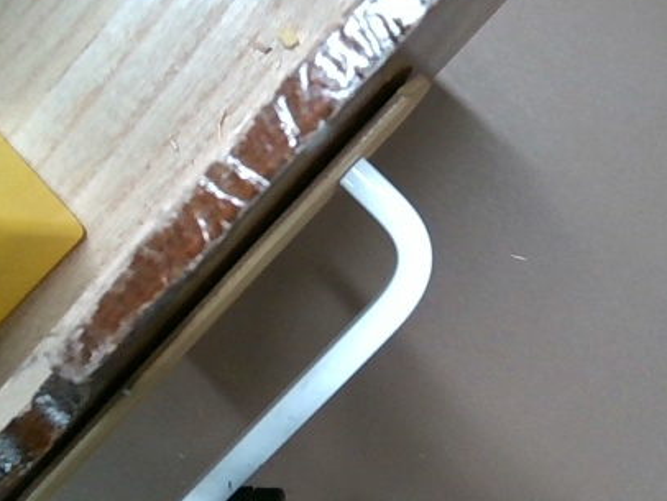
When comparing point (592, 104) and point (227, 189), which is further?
point (592, 104)

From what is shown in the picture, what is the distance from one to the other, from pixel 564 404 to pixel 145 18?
0.742 feet

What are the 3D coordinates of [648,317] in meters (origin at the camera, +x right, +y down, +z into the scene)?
(0.133, 0.029, 0.277)

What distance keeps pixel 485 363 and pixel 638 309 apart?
6.8 centimetres

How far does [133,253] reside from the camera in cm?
10.6

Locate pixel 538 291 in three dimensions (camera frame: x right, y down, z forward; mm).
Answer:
(88, 18, 281)

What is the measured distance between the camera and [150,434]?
0.975 ft

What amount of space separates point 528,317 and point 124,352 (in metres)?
0.210

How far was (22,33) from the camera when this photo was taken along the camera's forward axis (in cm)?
18.1

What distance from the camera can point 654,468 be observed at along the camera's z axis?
27.6 centimetres

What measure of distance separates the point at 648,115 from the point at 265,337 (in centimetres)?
19.0

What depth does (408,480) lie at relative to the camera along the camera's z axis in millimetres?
286

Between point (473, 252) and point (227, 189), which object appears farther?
point (473, 252)

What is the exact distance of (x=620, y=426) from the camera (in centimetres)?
27.7

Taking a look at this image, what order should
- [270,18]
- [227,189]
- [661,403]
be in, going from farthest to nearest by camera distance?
[661,403]
[270,18]
[227,189]

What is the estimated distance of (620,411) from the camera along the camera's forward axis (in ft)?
0.910

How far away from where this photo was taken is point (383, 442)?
287 millimetres
